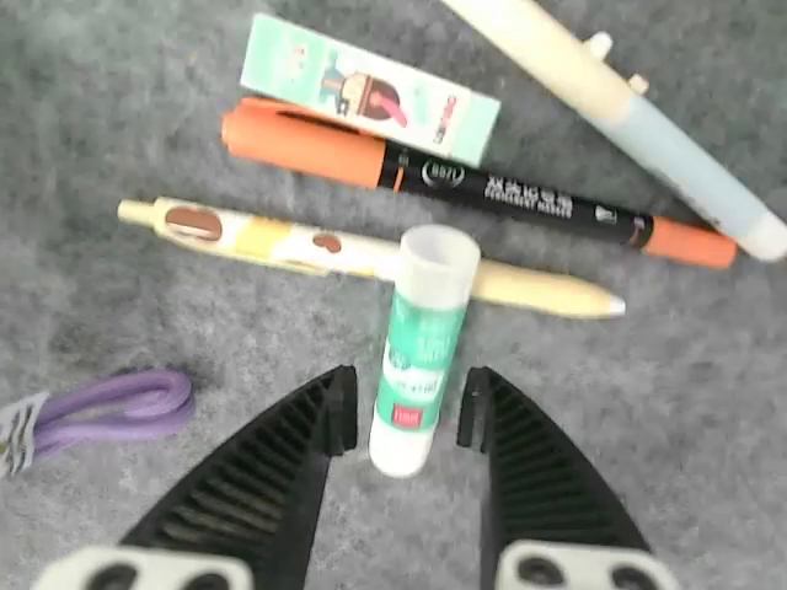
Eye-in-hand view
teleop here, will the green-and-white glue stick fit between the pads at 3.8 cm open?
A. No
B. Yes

B.

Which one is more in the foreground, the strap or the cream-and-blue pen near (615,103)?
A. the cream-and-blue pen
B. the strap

A.

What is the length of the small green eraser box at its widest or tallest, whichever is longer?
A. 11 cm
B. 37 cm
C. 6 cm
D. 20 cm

C.

